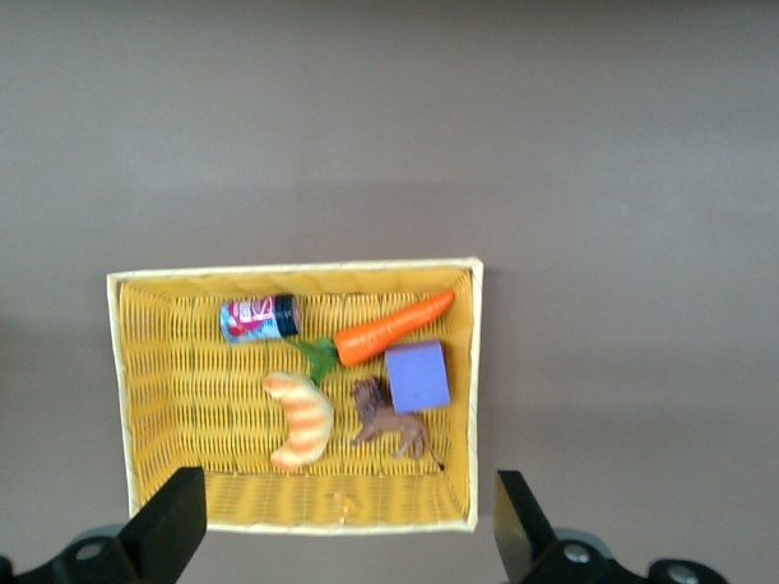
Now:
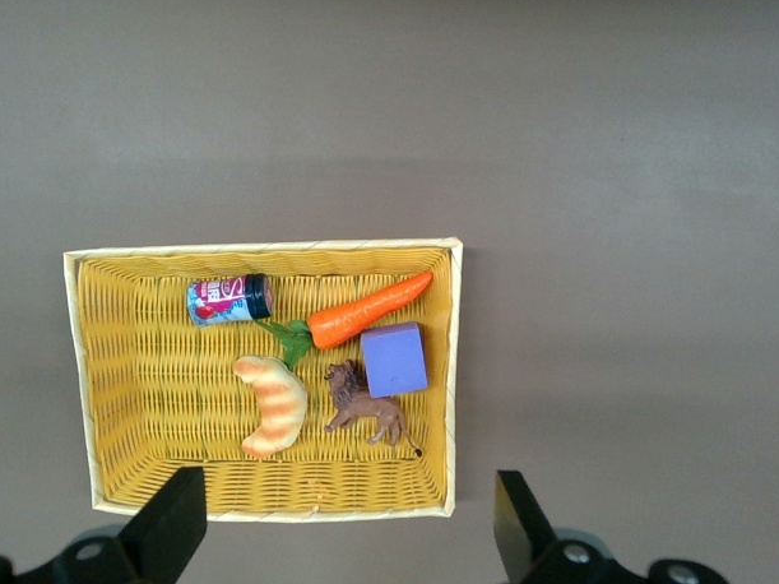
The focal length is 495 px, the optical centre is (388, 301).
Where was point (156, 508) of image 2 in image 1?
on the gripper
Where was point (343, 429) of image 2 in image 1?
[368, 443]
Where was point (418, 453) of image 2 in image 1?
[441, 467]
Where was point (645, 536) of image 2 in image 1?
[671, 553]
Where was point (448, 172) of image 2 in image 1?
[468, 194]
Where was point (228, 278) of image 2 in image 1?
[259, 297]
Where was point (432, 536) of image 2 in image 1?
[456, 550]
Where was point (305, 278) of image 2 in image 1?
[331, 297]
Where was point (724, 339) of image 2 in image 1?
[747, 355]
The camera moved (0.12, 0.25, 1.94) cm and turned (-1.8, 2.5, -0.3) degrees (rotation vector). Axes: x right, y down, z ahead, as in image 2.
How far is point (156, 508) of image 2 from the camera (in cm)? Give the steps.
Same point in image 1: it moves with the camera, so can't triangulate
Estimated depth ≈ 12.3 cm
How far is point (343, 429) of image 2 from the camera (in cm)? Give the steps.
Same point in image 1: (368, 443)
Lens distortion: small
With the camera's turn undone = (368, 443) rotated by (1.8, -2.5, 0.3) degrees = (346, 427)
Disparity in x = 346 − 343 = 3 px, too small to triangulate
Estimated depth ≈ 55.0 cm
